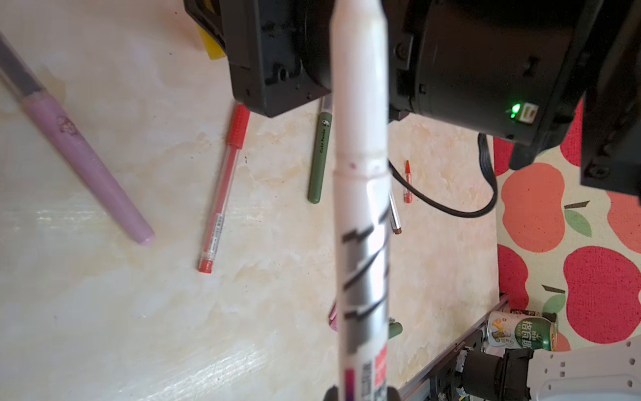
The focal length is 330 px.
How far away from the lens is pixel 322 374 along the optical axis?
302 mm

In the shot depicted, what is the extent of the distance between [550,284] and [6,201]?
0.841 m

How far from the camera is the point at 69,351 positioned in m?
0.182

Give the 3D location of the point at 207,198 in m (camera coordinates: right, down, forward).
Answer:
(-0.076, -0.001, 0.238)

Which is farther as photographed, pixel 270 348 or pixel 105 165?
pixel 270 348

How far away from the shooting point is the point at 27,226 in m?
0.175

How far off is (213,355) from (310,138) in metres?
0.182

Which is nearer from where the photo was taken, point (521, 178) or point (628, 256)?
point (628, 256)

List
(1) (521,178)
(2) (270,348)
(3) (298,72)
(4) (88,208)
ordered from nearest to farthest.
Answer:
(3) (298,72), (4) (88,208), (2) (270,348), (1) (521,178)

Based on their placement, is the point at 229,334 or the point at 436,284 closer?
the point at 229,334

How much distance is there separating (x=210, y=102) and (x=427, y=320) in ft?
1.244

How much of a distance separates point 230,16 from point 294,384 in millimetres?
256

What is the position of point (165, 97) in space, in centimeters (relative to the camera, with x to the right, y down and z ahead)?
(-9.5, -5.9, 22.3)

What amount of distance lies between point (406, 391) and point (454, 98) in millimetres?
390

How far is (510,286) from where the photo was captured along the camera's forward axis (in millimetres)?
728

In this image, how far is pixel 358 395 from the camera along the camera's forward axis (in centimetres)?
6.1

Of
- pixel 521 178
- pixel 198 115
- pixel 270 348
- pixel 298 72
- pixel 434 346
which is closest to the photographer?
pixel 298 72

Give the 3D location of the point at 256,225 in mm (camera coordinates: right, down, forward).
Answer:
(-48, 18, 263)

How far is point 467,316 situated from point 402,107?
0.522m

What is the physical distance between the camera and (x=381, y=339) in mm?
60

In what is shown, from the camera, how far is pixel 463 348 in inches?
20.14

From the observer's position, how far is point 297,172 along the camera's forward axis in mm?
295

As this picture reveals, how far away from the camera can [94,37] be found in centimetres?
20.0
